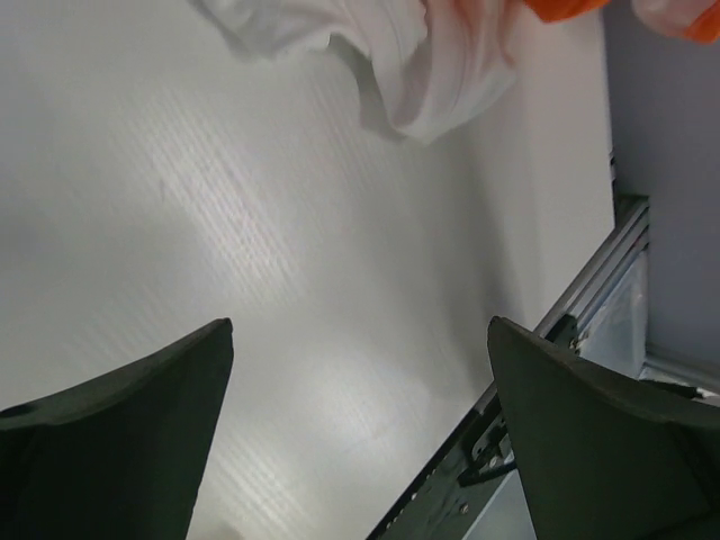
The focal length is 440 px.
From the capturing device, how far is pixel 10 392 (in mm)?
178

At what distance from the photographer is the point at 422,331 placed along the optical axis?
34.0cm

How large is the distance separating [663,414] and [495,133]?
0.31 metres

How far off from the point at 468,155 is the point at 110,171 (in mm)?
237

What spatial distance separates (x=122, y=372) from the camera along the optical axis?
97 mm

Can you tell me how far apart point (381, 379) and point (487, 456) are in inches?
7.03

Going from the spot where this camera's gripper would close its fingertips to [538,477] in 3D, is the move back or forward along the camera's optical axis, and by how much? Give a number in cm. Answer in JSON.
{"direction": "back", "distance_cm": 4.4}

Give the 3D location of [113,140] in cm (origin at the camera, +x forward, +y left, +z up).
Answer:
(18.0, 10.4, 5.5)

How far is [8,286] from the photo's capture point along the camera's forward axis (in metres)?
0.17

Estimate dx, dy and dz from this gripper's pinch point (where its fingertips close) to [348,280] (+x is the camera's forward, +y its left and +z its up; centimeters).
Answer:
(13.1, 0.8, 1.3)

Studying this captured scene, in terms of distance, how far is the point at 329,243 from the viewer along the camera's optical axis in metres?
0.26

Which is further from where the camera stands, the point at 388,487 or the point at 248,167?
the point at 388,487

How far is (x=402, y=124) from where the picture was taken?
24.8cm

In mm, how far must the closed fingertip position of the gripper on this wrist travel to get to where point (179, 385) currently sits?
62

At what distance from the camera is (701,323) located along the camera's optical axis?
622 mm

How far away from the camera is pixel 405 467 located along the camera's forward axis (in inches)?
14.47

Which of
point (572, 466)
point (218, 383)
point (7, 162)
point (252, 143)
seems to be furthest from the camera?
point (252, 143)

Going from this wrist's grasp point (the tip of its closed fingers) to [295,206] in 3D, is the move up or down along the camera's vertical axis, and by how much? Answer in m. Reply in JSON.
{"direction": "up", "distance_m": 0.055}

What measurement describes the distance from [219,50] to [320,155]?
0.07 metres

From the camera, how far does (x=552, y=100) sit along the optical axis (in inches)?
15.03

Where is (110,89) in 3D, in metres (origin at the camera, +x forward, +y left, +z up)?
(0.176, 0.102, 0.074)

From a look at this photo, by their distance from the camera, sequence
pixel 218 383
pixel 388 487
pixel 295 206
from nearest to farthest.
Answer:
pixel 218 383 < pixel 295 206 < pixel 388 487

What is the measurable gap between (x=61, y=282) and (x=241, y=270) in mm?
80

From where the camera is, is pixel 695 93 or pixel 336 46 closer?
pixel 336 46

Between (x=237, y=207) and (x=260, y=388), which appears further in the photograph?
(x=260, y=388)

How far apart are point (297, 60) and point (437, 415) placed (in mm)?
296

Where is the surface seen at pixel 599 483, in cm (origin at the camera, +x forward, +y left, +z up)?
(7.8, -4.2, -3.8)
